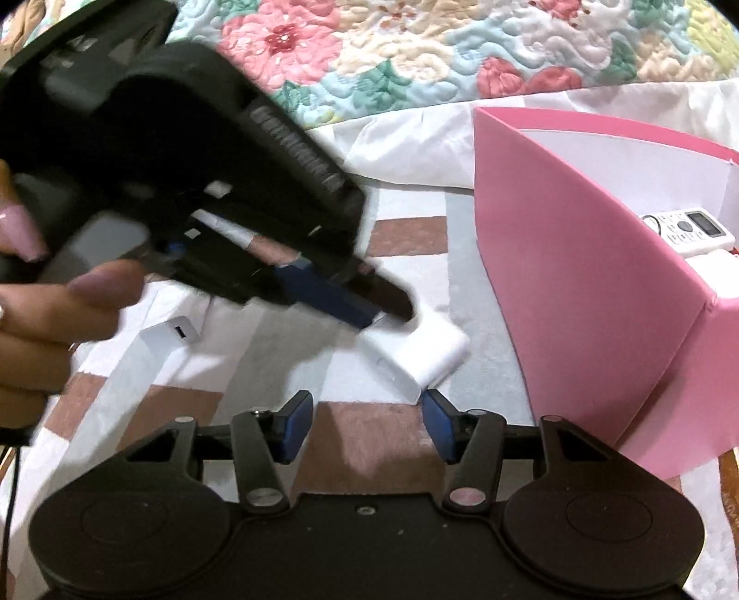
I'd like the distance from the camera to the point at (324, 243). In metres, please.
0.108
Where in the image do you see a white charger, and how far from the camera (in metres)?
(416, 356), 0.156 m
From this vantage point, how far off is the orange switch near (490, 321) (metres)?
can't see any orange switch
